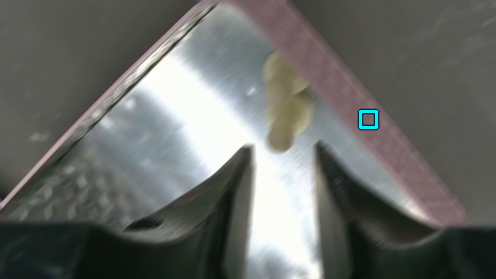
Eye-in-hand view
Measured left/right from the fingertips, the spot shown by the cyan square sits 3.5 centimetres right.
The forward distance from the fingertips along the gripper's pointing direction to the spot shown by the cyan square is 1.2 centimetres.
